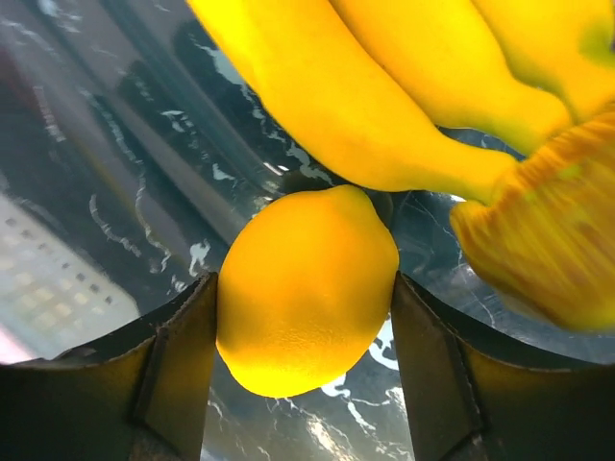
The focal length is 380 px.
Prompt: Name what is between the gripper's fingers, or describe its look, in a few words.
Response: A rounded yellow-orange fruit, like a lemon

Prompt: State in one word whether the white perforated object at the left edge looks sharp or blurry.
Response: Blurry

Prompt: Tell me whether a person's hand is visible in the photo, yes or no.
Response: No, none is visible.

Prompt: hey which is further back, the lemon at pixel (x=307, y=322) or the spot at pixel (x=469, y=289)
Response: the spot at pixel (x=469, y=289)

